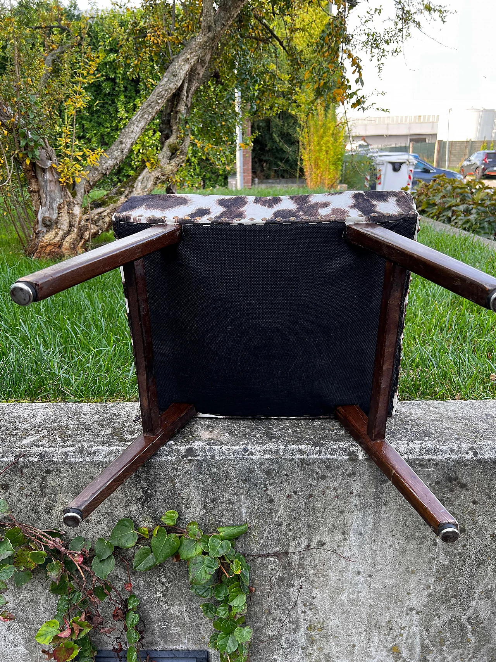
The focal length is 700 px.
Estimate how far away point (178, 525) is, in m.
1.087
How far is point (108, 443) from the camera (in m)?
1.075
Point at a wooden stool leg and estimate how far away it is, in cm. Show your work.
Pixel: (401, 475)
Opposite edges: (341, 408), (456, 539)
Apparent size = sqrt((456 - 341)^2 + (539 - 408)^2) = 174 px
Physical size ≈ 24.0 cm
Distance from the camera = focal length * physical size / apparent size = 700 * 24.0 / 174 = 96.6 cm
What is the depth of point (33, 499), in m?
1.084
